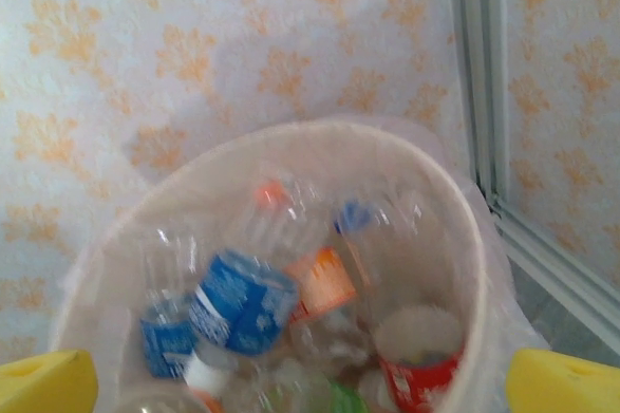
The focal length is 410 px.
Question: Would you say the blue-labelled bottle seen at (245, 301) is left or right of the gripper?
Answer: left

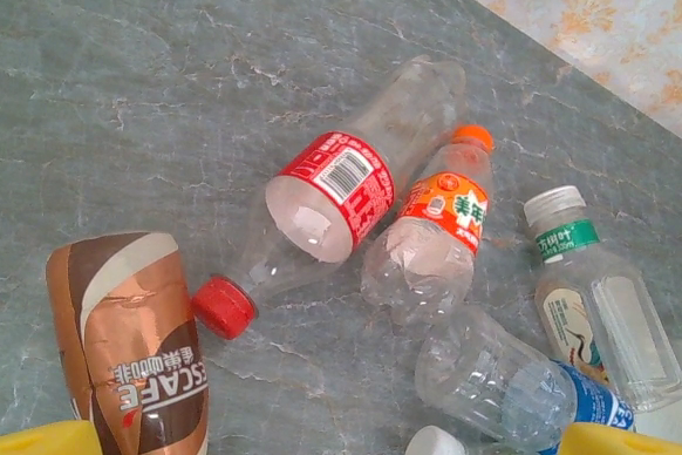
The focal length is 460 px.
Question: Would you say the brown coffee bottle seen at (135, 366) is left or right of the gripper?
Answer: left

